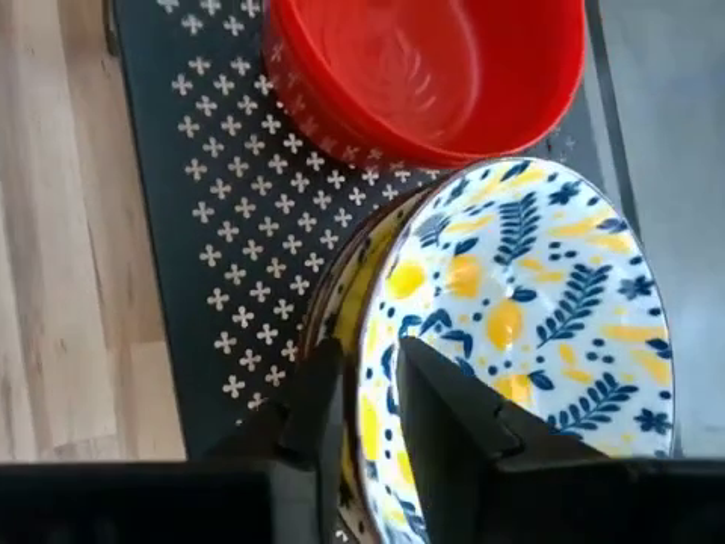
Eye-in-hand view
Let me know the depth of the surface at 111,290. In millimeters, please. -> 291
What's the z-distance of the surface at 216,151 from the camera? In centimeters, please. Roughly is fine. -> 18
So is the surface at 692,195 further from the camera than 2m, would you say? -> nope
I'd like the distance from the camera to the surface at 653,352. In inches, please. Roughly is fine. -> 6
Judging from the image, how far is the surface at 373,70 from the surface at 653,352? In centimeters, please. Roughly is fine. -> 14
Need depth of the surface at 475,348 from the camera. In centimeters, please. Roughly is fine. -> 17
